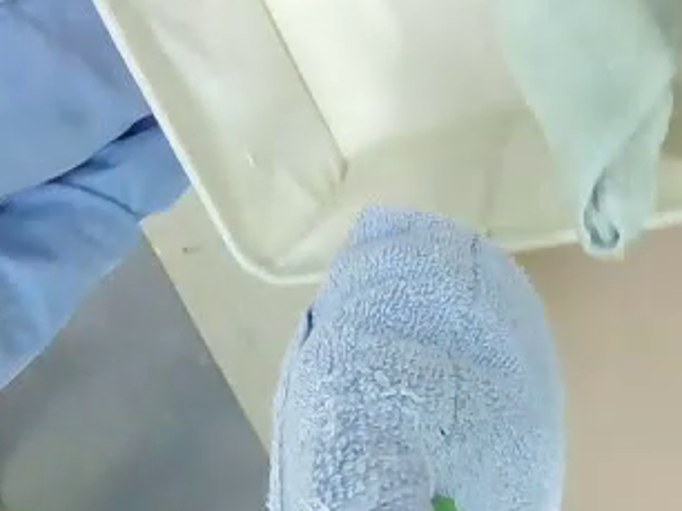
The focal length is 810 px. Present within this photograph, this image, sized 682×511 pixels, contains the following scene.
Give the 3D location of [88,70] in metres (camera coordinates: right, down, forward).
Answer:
(-0.163, -0.123, 0.501)

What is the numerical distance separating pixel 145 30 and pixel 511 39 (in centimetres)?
19.4

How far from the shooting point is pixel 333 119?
0.52 metres

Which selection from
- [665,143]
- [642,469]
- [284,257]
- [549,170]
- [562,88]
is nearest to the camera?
[562,88]

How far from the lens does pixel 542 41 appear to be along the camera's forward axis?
1.016 ft

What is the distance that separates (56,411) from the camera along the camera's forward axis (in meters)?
2.49

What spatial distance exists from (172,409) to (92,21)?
1.87 m

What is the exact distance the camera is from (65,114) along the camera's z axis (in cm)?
49.9

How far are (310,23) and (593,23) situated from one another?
0.757ft

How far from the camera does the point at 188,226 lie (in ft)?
5.96

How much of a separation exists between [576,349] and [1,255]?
41.0 centimetres

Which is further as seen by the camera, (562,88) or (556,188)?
(556,188)

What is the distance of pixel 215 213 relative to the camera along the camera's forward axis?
43.3 cm

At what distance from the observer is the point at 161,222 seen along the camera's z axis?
184.6 centimetres

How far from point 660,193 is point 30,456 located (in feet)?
9.23

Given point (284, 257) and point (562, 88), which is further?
point (284, 257)

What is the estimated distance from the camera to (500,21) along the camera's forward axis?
333 mm

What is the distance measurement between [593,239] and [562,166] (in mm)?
30

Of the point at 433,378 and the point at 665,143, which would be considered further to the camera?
the point at 665,143

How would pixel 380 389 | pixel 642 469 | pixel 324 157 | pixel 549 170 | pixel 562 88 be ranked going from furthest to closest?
pixel 642 469
pixel 324 157
pixel 549 170
pixel 562 88
pixel 380 389

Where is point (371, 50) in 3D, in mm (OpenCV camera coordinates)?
(19, -128, 493)

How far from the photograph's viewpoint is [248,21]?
0.48m

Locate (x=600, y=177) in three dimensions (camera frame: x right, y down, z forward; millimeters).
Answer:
(92, -29, 278)
